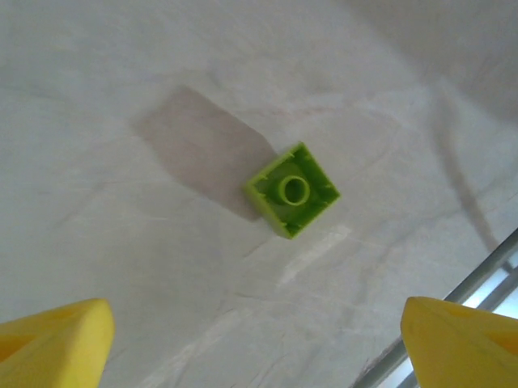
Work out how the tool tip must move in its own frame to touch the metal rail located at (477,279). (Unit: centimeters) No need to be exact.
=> 13 cm right, 6 cm down, 8 cm forward.
